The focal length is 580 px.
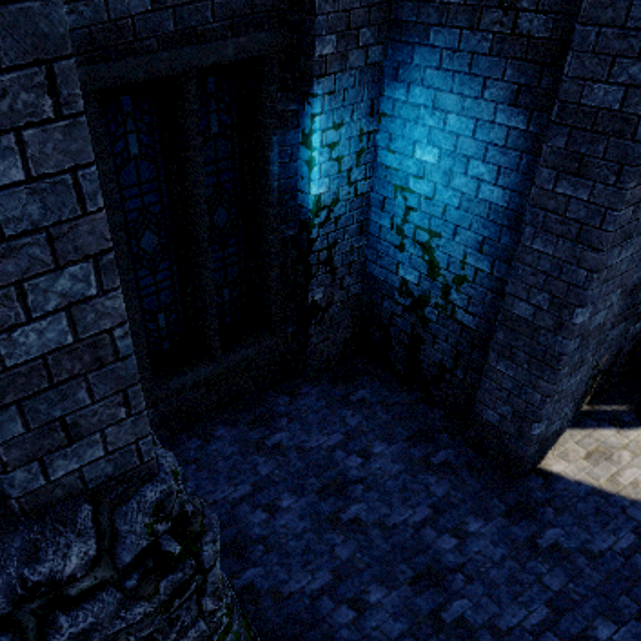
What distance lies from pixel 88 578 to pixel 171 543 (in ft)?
1.81

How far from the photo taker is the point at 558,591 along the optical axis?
20.2ft

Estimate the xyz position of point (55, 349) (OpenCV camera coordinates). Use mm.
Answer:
(-1185, 131, 2440)

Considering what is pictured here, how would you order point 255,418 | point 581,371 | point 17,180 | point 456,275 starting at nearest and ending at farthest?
point 17,180 < point 581,371 < point 456,275 < point 255,418

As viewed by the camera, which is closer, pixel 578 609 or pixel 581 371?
pixel 578 609

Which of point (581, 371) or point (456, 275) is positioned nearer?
point (581, 371)

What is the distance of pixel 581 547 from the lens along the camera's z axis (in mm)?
6633

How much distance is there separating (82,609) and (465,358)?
5.87 meters

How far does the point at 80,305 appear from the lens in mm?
2440

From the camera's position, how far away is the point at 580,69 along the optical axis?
17.7 ft

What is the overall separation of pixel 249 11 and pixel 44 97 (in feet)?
15.0

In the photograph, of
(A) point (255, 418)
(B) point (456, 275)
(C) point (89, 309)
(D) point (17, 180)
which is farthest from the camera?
(A) point (255, 418)

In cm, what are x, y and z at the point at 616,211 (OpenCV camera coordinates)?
(242, -87, 553)

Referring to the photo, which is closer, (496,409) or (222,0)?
(222,0)

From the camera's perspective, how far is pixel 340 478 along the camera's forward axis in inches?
285

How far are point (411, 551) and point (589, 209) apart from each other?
12.4ft

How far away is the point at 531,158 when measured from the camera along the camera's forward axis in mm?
6282

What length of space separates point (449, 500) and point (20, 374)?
19.0ft

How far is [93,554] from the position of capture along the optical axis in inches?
114

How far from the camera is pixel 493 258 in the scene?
6.98 m

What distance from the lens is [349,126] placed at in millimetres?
7151

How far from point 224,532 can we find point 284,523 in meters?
0.71

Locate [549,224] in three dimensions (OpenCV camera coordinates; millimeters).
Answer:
(2069, -849, 6020)
